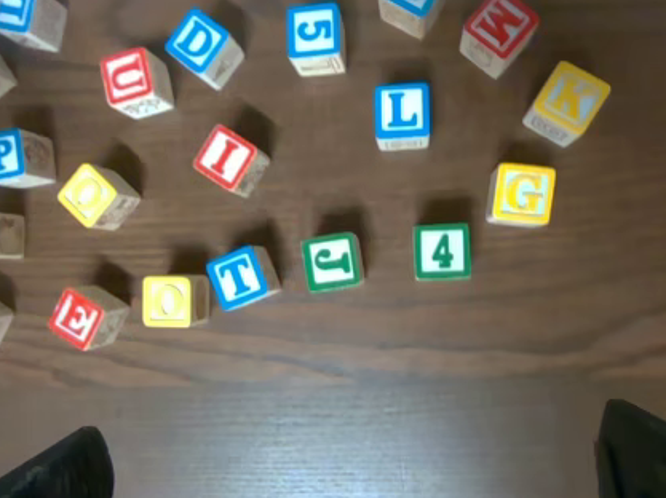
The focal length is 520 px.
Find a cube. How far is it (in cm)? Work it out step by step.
Pixel: (575, 93)
Edge pixels: (542, 89), (592, 121)
Apparent span = √((592 − 542)² + (121 − 89)²) = 59 px
True span ≈ 3.1 cm
Depth = focal length × true span ÷ apparent span = 520 × 3.1 ÷ 59 = 27.3 cm
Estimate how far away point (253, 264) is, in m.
0.300
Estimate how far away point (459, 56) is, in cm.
31.3
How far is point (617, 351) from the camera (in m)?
0.301
